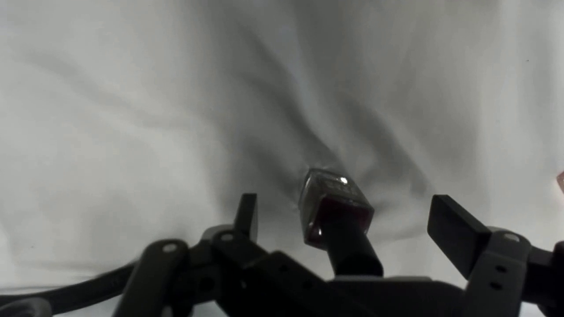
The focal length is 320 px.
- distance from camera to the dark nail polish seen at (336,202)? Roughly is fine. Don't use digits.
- fifteen centimetres
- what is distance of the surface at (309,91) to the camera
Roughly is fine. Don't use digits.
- seventeen centimetres
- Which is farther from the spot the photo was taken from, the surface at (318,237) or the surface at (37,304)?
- the surface at (37,304)
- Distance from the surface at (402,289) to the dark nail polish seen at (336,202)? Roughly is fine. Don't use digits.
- six centimetres
